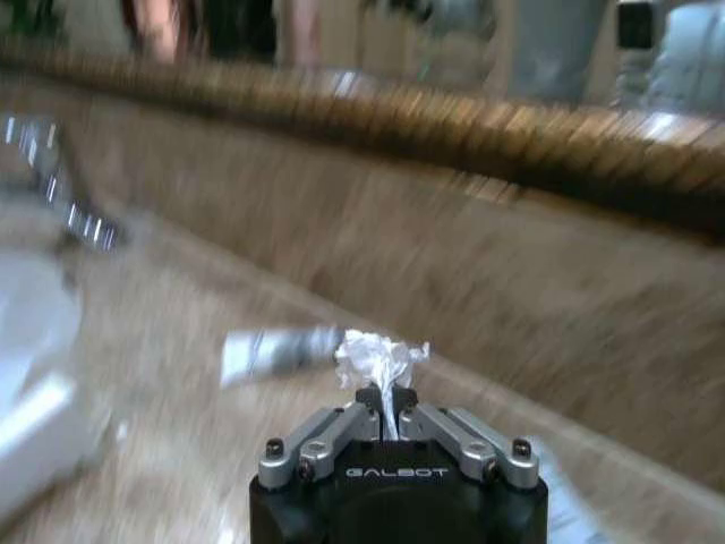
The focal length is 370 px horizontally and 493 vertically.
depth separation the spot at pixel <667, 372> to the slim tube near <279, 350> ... 0.094 m
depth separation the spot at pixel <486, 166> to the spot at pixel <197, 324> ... 0.123 m
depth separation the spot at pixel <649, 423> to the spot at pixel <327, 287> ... 0.137 m
